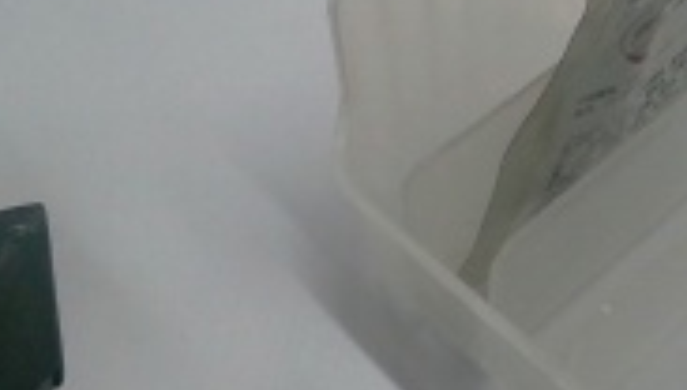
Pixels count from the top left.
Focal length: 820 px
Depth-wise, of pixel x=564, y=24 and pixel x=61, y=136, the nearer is pixel x=564, y=24.
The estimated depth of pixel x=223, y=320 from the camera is 24.7 cm.
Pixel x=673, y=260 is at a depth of 24.1 cm.
